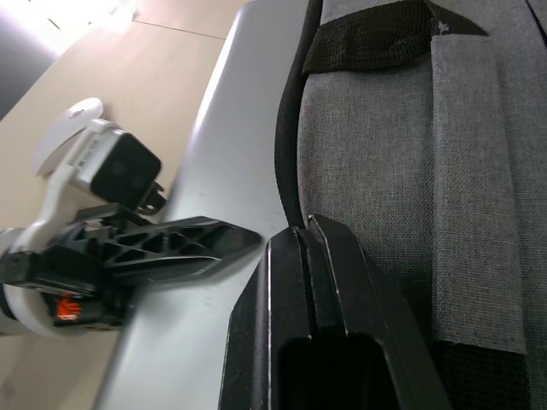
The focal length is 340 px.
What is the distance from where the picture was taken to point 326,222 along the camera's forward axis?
0.086 m

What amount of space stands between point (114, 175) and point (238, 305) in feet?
0.498

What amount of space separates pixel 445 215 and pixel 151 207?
175mm

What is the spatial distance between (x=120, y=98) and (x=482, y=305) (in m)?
0.426

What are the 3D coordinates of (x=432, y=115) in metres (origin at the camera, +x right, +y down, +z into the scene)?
(0.050, -0.027, 0.104)

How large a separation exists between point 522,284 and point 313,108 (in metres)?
0.080

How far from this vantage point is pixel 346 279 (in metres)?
0.064

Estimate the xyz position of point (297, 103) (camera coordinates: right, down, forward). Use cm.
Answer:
(0.9, -3.7, 12.5)

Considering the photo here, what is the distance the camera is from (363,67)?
0.120m

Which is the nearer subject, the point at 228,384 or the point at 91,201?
the point at 228,384

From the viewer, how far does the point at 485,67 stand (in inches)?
4.04

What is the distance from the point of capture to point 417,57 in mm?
115

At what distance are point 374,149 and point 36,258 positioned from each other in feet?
0.432

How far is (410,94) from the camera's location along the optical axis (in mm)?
111

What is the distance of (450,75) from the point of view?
0.102 meters

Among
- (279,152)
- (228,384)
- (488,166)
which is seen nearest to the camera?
(228,384)

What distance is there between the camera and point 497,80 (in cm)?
10.0

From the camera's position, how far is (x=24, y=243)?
156 millimetres

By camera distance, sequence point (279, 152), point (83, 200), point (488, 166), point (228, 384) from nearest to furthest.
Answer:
point (228, 384) < point (488, 166) < point (279, 152) < point (83, 200)

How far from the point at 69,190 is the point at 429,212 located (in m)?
0.173

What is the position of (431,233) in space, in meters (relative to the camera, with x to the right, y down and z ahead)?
(0.041, 0.008, 0.088)

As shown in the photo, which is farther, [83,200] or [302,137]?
[83,200]

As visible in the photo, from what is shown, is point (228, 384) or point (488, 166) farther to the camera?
point (488, 166)
